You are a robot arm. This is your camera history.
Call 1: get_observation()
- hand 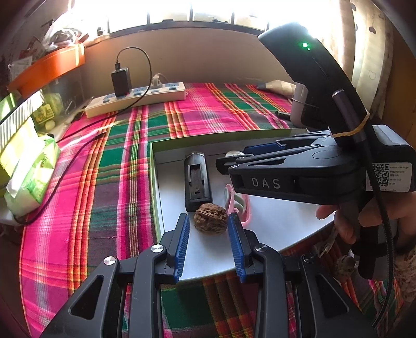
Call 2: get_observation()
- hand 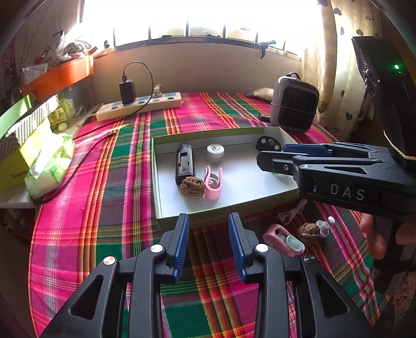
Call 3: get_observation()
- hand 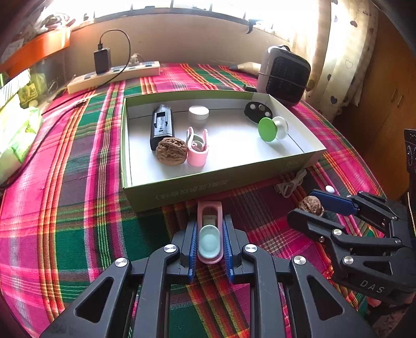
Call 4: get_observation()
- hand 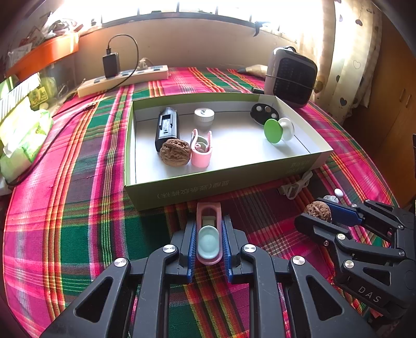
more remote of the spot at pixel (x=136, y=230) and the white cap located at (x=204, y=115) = the white cap located at (x=204, y=115)
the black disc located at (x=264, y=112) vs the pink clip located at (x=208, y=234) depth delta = 126 millimetres
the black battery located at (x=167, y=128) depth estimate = 167 millimetres
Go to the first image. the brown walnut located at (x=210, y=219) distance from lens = 126 millimetres
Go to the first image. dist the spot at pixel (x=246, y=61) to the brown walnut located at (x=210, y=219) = 565 millimetres
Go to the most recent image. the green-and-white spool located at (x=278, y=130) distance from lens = 184 millimetres
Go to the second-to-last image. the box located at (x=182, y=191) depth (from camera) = 119 millimetres
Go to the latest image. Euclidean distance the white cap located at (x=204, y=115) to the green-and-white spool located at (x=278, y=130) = 97 millimetres
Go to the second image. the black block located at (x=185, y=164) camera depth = 214 millimetres
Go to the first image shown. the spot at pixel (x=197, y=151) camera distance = 196 millimetres
